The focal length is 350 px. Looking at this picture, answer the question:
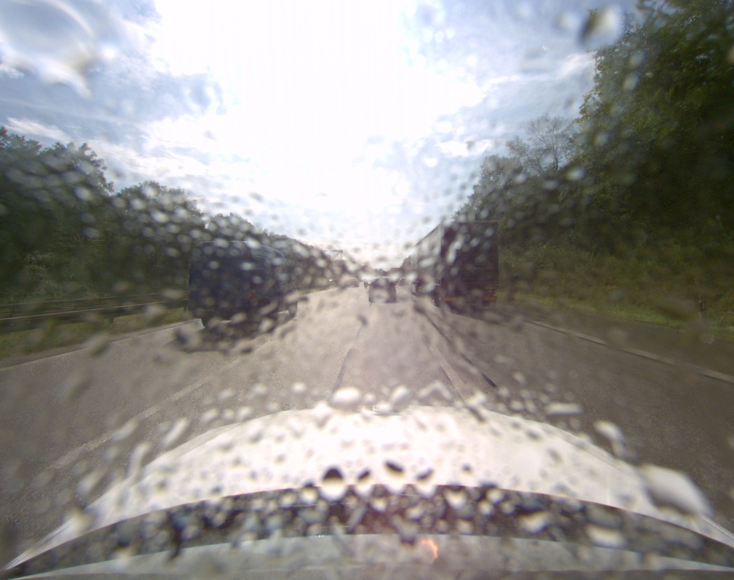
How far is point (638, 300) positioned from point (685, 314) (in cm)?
312

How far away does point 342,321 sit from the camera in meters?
11.9

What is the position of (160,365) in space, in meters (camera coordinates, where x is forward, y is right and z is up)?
(6.29, -3.63, -1.30)

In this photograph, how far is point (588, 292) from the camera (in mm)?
18700

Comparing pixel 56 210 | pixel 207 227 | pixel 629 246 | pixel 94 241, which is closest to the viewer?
pixel 629 246

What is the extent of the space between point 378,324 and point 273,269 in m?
4.08

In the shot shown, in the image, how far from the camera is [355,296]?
27.9 m

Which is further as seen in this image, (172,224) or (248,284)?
(172,224)

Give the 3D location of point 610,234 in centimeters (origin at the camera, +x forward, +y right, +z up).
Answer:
(2264, 1639, 368)

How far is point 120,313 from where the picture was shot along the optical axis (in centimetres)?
1073

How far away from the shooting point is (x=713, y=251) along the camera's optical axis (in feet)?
44.8

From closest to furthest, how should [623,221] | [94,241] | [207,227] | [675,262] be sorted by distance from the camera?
[675,262]
[623,221]
[94,241]
[207,227]

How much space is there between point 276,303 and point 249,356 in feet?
17.9

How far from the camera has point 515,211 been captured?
3207cm

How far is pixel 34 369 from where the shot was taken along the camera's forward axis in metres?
6.15

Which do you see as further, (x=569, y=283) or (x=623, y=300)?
(x=569, y=283)

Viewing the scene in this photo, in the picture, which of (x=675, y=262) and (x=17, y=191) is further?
(x=17, y=191)

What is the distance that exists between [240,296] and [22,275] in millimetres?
39656

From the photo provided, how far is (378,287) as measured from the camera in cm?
2104

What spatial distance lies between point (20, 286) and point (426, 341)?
41.3 m

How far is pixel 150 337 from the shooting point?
9453 millimetres

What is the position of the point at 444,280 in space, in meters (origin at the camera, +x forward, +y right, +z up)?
(15.01, 3.38, 0.43)

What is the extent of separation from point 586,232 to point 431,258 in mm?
12286
